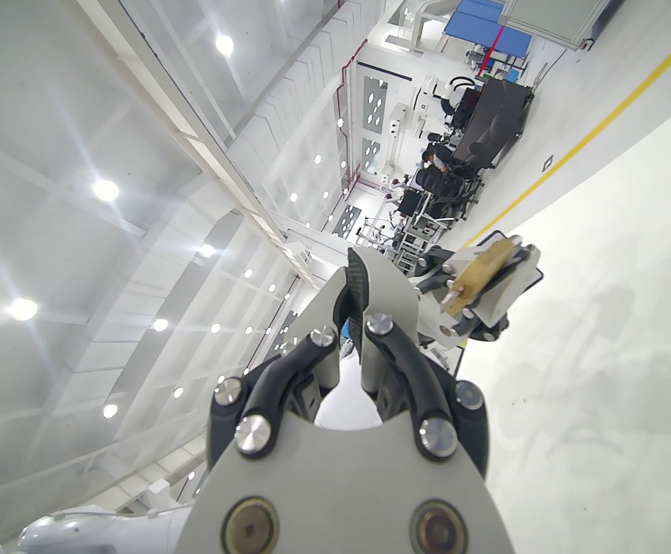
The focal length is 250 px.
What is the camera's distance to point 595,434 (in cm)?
21.5

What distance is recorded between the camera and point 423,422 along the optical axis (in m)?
0.07

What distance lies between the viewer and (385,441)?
0.216 ft

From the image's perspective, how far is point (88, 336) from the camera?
3.08 m

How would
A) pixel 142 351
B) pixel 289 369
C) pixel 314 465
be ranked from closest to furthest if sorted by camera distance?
1. pixel 314 465
2. pixel 289 369
3. pixel 142 351

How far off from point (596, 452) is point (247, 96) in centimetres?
532.3

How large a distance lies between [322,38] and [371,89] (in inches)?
83.92

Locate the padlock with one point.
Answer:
(485, 266)

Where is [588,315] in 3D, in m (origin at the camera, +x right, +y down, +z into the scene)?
(0.304, 0.062, 0.286)

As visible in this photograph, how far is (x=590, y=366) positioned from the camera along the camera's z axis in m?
0.26

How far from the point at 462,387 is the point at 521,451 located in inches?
13.44

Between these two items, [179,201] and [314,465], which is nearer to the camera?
[314,465]

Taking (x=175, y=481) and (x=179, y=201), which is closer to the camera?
(x=179, y=201)

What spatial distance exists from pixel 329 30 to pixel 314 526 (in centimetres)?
639.2

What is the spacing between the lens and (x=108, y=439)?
3910 millimetres

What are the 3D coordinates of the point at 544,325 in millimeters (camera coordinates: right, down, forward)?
(304, 90, 355)

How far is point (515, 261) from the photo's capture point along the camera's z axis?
20.1cm

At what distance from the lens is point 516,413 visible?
33.2 cm
